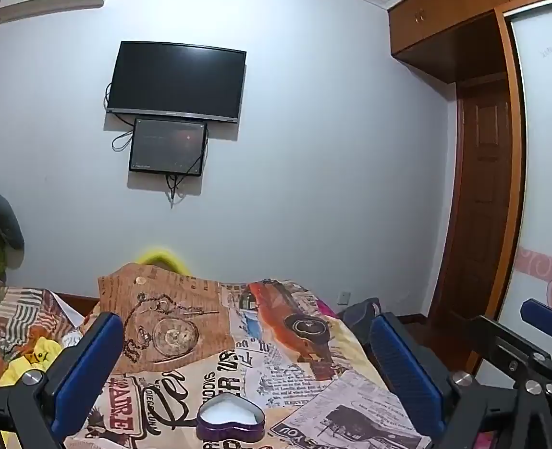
Question: How far does the spot at pixel [463, 305] lie from the point of view of this shot?
[A] 20 cm
[B] 41 cm
[C] 182 cm
[D] 87 cm
Answer: [C] 182 cm

Question: What's the difference between how far the spot at pixel [253, 121] is and how far the spot at pixel [45, 346] is from the camera?
[A] 64 cm
[B] 107 cm
Answer: [B] 107 cm

Question: What's the camera depth reading for the spot at pixel [415, 222]?
[A] 395 cm
[B] 756 cm
[C] 1448 cm
[D] 206 cm
Answer: [D] 206 cm

Question: In terms of distance from the camera, does the spot at pixel [158, 69] exceed the spot at pixel [274, 276]?
[A] Yes
[B] No
Answer: [B] No

Question: Estimate how far from the lens the spot at pixel [234, 60] is.
[A] 361 cm
[B] 92 cm
[C] 229 cm
[D] 145 cm
Answer: [D] 145 cm

